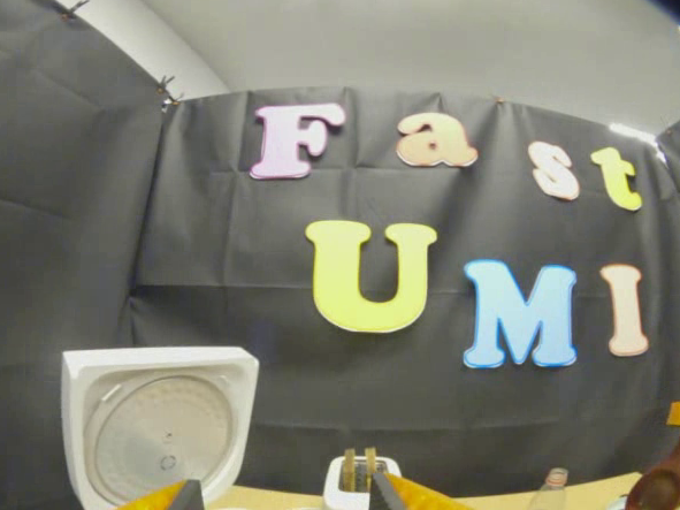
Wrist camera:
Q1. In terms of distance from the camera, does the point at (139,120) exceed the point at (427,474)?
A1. Yep

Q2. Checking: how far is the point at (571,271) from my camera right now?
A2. 95.1 cm

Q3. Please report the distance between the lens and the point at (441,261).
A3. 97.8 cm

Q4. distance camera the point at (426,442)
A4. 81.3 cm

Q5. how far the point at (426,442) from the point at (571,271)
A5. 70.2 cm

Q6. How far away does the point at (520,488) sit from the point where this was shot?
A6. 73.7 cm

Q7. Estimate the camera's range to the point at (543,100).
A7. 256.7 cm

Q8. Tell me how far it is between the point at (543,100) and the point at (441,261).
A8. 271.7 cm

